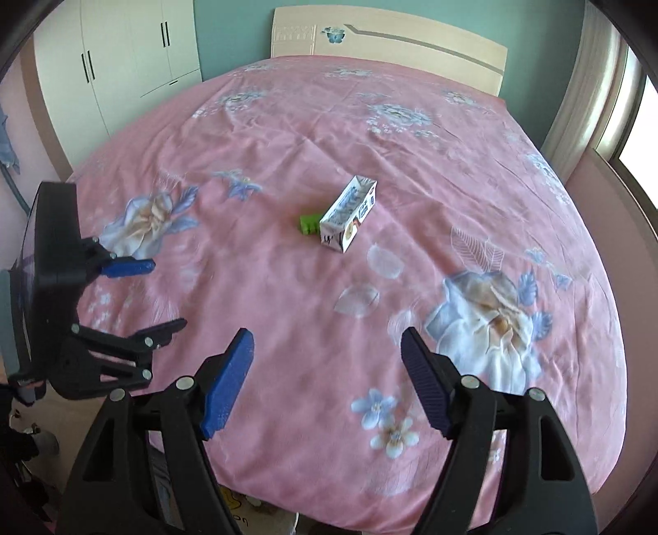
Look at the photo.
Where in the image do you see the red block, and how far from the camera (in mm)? No red block in this image.
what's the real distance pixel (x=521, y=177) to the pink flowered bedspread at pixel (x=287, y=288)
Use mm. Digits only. 716
